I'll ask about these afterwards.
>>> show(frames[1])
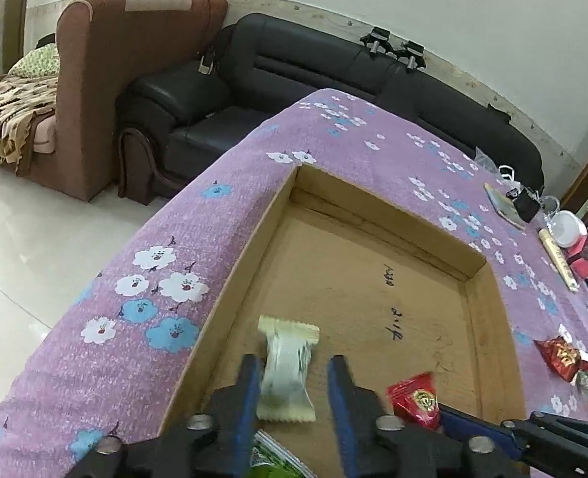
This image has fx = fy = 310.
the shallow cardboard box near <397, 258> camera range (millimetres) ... 262
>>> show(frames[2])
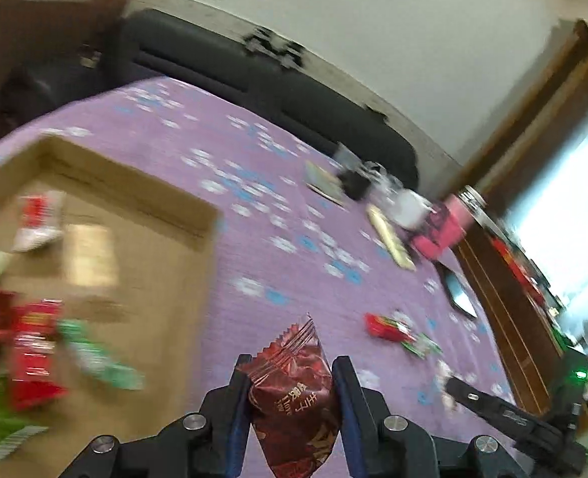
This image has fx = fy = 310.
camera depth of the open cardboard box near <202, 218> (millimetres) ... 281
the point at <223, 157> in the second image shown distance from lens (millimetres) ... 452
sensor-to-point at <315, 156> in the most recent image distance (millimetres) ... 697
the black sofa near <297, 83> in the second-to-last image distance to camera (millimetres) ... 1353
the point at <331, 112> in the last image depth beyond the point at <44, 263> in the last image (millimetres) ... 1317
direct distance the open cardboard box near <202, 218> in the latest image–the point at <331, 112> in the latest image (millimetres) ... 1391
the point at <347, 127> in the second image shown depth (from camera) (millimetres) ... 1524
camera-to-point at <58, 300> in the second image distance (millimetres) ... 160
